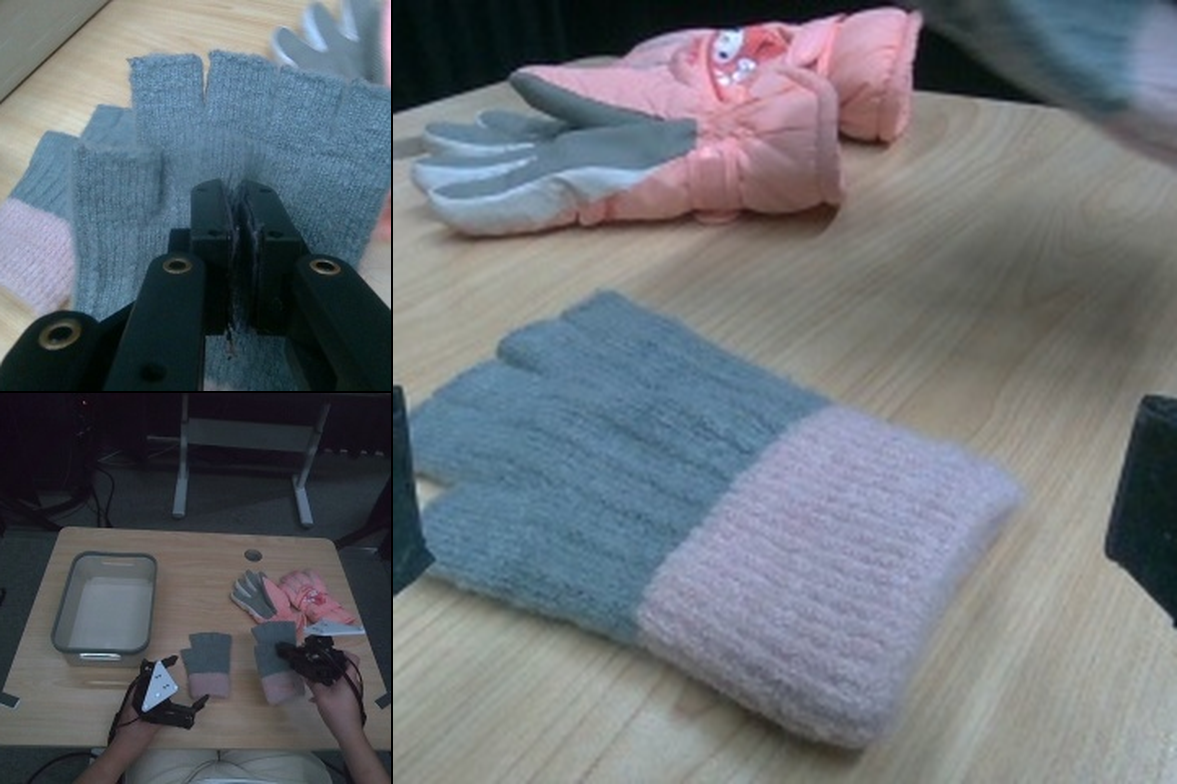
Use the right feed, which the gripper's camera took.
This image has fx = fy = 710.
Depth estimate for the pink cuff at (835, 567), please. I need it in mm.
139 mm

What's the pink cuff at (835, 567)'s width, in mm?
49 mm

